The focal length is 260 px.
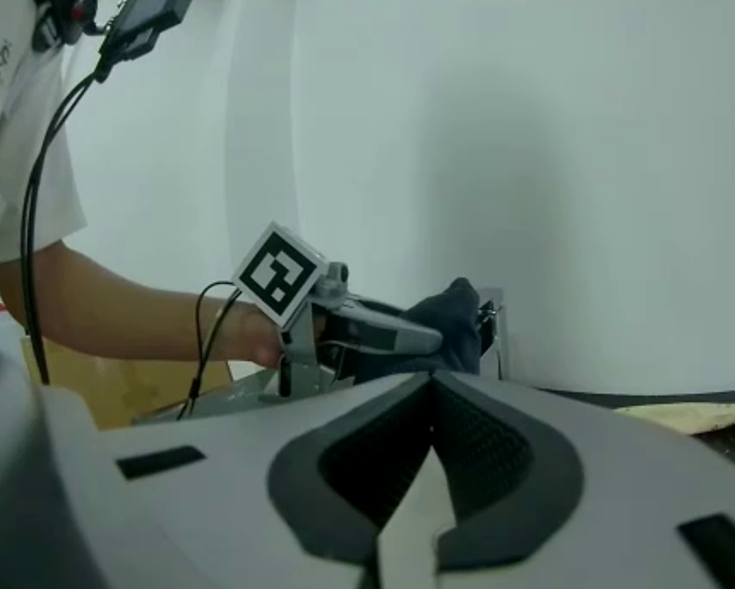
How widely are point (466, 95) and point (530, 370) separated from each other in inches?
19.05

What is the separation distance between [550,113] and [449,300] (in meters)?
0.315

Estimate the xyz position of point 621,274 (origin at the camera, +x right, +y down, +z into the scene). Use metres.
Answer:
(0.338, -0.013, 0.245)

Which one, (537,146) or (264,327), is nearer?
(264,327)

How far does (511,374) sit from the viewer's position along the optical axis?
400mm

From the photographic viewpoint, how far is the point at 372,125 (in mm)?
478

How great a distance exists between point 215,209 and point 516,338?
778mm

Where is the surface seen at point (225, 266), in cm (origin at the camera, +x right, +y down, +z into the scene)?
(-37.4, -6.4, 66.4)

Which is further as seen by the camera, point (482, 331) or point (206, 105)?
point (206, 105)

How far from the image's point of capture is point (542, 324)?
0.344 m

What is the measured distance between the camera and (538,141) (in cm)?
27.5

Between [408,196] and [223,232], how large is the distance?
18.89 inches

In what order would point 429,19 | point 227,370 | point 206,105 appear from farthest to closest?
point 227,370 > point 206,105 > point 429,19

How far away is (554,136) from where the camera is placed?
0.257 metres

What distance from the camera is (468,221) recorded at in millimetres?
389

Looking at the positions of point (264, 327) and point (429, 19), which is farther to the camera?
point (429, 19)

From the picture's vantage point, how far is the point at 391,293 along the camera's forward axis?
0.546m

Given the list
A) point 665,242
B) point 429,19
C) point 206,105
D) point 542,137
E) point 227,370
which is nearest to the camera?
point 665,242

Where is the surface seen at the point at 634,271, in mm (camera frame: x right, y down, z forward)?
(351, -16, 230)

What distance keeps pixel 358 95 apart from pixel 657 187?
59.8 cm

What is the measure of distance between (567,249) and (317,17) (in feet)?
3.043

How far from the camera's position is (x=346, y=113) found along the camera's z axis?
1.711 feet

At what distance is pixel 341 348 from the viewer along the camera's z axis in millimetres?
239
